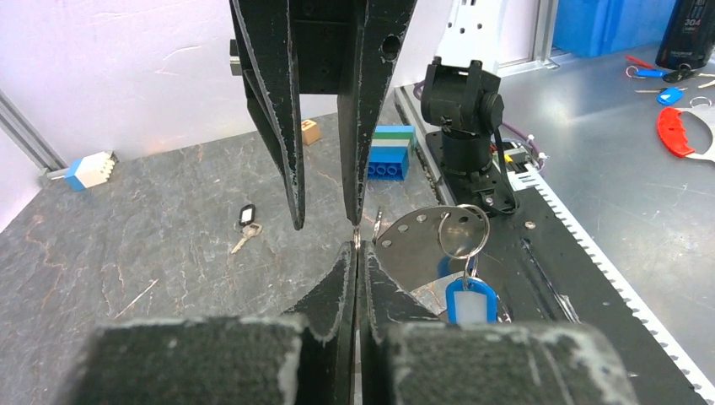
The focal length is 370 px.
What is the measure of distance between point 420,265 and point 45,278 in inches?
22.71

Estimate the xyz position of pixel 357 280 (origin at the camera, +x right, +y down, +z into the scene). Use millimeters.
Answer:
(-2, 22, 106)

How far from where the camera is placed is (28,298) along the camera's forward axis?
473mm

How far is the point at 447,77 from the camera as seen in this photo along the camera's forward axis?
406 mm

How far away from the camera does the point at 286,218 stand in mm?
500

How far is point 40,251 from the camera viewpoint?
1.787ft

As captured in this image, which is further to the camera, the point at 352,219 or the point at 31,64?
the point at 31,64

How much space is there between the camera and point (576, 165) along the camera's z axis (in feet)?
1.551

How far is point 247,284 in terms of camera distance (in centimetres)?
42.3

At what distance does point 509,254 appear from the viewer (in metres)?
0.388

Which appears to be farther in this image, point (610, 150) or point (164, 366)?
point (610, 150)

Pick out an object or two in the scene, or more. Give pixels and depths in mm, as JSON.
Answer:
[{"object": "black-tagged key", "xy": [247, 221], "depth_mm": 502}, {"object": "blue-tagged key", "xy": [470, 299], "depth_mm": 168}]

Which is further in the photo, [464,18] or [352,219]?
[464,18]

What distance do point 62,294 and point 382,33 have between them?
545 millimetres

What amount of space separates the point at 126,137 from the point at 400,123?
55.9 cm

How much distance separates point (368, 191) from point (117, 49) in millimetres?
521

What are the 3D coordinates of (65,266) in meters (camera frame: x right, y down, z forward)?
(-0.418, 0.088, 0.507)

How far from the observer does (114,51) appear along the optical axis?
636 mm
